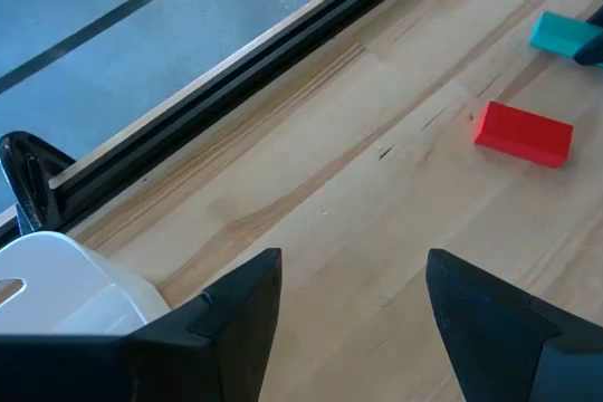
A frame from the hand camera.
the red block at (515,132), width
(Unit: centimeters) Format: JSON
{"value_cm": 3.2}
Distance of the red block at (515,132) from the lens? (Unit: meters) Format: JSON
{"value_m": 0.254}
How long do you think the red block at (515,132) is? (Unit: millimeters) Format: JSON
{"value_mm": 62}
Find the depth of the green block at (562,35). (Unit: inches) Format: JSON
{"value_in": 11.1}
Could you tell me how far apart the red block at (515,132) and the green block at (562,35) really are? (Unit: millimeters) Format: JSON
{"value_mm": 102}
